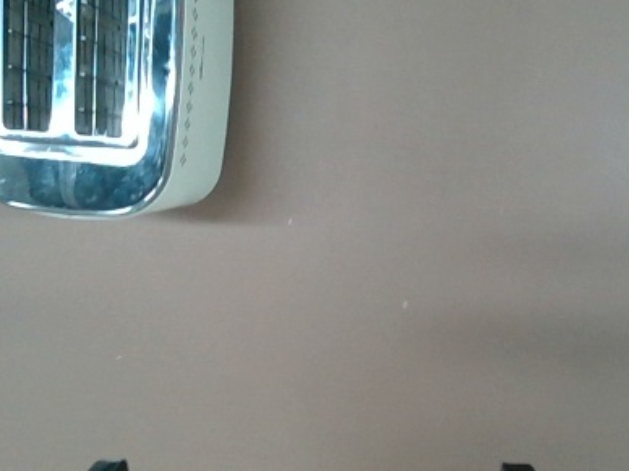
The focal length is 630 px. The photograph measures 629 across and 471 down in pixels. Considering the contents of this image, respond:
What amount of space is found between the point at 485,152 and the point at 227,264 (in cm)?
27.5

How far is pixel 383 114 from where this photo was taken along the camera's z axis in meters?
0.604

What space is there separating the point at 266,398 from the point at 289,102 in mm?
298

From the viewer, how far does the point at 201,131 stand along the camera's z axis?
521 mm

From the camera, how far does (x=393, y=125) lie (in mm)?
604

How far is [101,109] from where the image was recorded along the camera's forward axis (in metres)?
0.487

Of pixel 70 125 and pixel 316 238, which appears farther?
pixel 316 238

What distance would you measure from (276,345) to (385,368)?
11.2cm

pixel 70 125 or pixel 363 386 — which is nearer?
pixel 70 125

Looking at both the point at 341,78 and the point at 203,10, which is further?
the point at 341,78

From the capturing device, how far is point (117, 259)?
64.4 centimetres

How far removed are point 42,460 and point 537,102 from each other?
625 mm

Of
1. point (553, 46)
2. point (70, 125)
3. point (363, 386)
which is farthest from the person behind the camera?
point (363, 386)

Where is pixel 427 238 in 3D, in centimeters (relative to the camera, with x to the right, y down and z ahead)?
(11.1, 0.3, 61.0)

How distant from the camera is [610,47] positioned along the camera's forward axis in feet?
1.893

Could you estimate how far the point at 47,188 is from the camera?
469mm

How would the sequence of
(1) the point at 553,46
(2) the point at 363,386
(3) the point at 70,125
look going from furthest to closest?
(2) the point at 363,386 > (1) the point at 553,46 > (3) the point at 70,125

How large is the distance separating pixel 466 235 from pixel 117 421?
16.04 inches

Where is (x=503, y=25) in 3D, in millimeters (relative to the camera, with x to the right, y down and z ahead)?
(177, -197, 585)

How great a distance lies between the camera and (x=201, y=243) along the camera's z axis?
2.078ft

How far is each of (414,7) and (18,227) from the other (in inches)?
17.56

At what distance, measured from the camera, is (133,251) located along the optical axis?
25.26 inches

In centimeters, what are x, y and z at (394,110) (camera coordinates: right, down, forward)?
(7.7, -11.9, 60.2)
